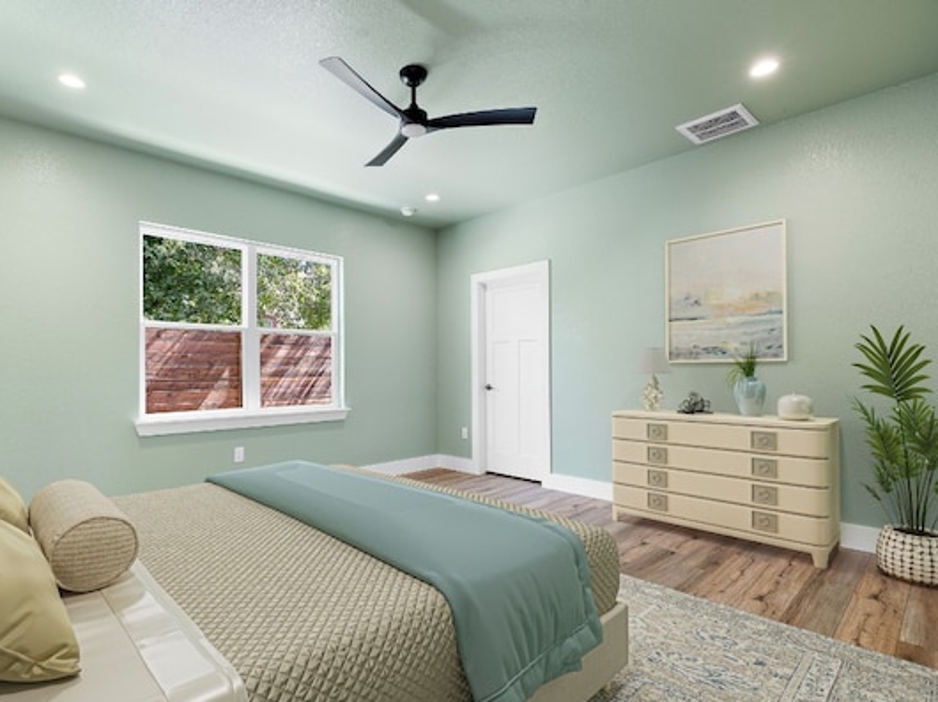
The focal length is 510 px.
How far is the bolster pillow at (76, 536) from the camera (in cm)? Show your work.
Opposite edges: (57, 481), (109, 586)
Physical span ~ 27.6 cm
Span in the image = sqrt((109 - 57)**2 + (586 - 481)**2) = 117 px
Distance from the camera = focal length * physical span / span in the image = 510 * 27.6 / 117 = 120.3 cm
